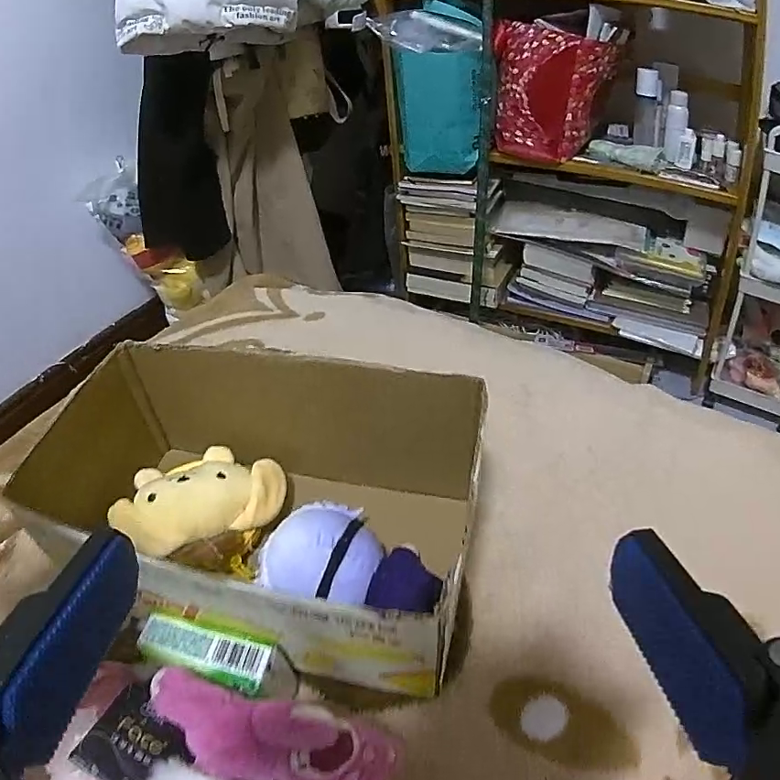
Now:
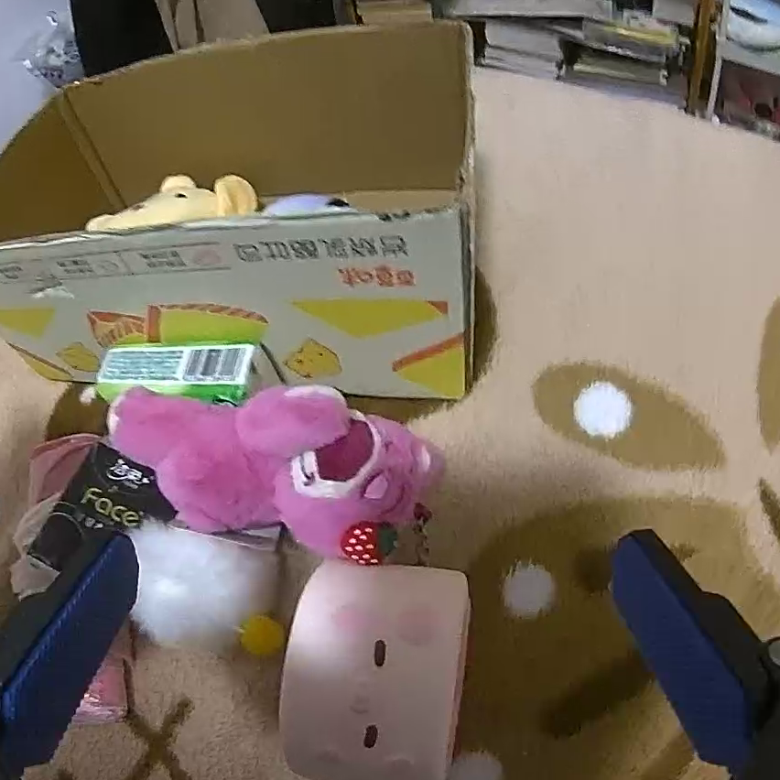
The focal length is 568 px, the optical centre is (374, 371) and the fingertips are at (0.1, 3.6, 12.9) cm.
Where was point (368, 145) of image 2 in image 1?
[389, 457]
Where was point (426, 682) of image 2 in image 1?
out of view
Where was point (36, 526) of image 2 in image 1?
[76, 736]
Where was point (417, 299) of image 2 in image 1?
[401, 652]
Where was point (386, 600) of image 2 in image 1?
out of view
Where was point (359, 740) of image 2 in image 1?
out of view
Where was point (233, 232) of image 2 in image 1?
[266, 596]
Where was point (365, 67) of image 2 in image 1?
[394, 405]
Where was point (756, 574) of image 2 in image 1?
out of view
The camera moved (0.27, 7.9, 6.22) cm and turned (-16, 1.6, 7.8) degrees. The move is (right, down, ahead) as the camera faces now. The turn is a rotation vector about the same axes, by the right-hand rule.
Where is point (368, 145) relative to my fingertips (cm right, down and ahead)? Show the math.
Same point in image 1: (389, 457)
Lens distortion: too large to triangulate
Estimated depth ≈ 29.8 cm
Right of the camera ≈ -0.4 cm
Down from the camera ≈ -12.6 cm
Offset = (right, down, depth) − fingertips = (-0.4, -12.6, 29.8) − (0.1, 3.6, 12.9) = (-0.5, -16.2, 16.9) cm
Would closing now pinch that exact spot? no
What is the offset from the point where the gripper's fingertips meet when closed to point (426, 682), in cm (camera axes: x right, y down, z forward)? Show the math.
Same point in image 1: out of view, so can't triangulate
Estimated depth ≈ 14.2 cm
Right of the camera ≈ 1.4 cm
Down from the camera ≈ 8.7 cm
Offset = (right, down, depth) − fingertips = (1.4, 8.7, 14.2) − (0.1, 3.6, 12.9) = (1.3, 5.1, 1.3) cm
Would closing now pinch that exact spot? no
